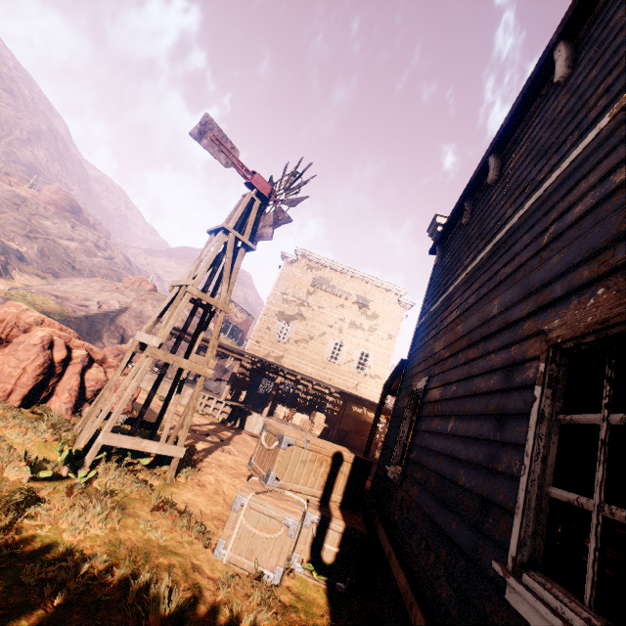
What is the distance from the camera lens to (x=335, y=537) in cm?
482

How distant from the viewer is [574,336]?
6.30ft

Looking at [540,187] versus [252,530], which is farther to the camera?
[252,530]

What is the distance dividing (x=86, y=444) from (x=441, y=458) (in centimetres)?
612

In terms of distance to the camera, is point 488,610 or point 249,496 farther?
point 249,496

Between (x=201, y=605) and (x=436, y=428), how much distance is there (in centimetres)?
333

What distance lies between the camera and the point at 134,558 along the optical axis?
3748mm

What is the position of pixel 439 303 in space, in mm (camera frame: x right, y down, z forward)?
(2518, -185, 6223)

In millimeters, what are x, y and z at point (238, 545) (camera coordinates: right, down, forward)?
(-1033, 3206, 4320)

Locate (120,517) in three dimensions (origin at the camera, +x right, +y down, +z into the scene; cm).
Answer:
(-252, 269, 411)

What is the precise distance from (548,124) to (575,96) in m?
0.47

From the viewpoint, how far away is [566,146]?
297cm

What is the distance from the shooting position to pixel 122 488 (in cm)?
519

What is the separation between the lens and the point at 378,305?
77.3 feet

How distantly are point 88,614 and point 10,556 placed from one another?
1.10 meters

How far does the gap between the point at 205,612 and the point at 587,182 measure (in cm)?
546

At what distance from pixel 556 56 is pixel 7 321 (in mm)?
10931

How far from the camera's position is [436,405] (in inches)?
169

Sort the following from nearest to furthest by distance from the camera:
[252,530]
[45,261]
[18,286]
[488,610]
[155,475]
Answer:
[488,610] → [252,530] → [155,475] → [18,286] → [45,261]

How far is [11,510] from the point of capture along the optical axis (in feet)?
12.3

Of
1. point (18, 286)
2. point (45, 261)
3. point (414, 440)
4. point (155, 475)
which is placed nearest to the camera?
point (414, 440)

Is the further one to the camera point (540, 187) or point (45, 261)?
point (45, 261)

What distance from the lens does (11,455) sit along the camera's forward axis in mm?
4832
